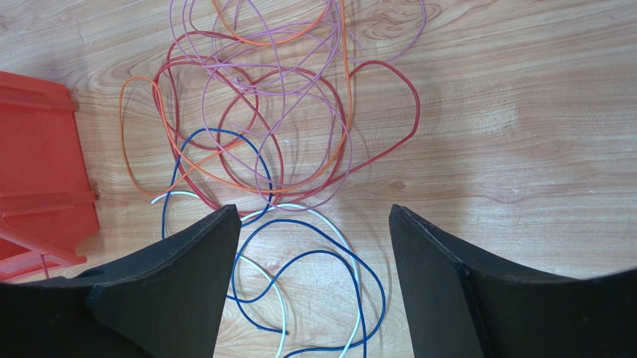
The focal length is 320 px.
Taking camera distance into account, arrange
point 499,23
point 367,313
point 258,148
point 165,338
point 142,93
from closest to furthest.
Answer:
point 165,338
point 499,23
point 367,313
point 258,148
point 142,93

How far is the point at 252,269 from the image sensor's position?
23.9 centimetres

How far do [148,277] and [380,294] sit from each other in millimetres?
163

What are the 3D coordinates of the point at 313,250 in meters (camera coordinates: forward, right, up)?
(0.213, -0.001, -0.048)

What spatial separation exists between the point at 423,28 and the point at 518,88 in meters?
0.063

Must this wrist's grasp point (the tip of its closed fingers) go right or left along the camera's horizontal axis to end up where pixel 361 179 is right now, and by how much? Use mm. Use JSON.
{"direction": "right", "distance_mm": 31}

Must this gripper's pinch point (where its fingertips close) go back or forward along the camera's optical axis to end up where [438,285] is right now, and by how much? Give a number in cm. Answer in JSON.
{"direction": "back", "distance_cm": 6.0}

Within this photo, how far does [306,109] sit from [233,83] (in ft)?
0.207

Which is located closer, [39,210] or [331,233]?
[331,233]

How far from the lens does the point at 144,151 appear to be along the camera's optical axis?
27.5cm

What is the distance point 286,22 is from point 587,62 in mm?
177

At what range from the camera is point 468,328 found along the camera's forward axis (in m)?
0.072

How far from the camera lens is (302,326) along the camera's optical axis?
0.225m

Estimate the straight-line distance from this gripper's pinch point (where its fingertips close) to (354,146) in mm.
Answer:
74

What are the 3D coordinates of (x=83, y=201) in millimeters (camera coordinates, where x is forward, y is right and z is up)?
(282, -205, -21)

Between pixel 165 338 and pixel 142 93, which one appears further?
pixel 142 93

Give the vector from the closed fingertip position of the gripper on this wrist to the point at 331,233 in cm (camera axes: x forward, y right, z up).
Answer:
(6.5, 1.2, -2.0)

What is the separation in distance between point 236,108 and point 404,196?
13.7 cm

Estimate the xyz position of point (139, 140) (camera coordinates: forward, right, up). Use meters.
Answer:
(0.277, -0.152, 0.032)

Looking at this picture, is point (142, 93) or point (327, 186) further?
point (142, 93)

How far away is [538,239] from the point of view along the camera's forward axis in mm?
172

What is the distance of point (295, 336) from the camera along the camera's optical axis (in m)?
0.227

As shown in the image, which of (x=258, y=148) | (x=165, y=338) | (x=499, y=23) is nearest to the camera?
(x=165, y=338)

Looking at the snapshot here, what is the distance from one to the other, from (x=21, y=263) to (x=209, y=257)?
0.920ft

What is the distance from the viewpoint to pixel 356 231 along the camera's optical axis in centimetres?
20.9

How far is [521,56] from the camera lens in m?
0.172

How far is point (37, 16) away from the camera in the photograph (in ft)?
1.055
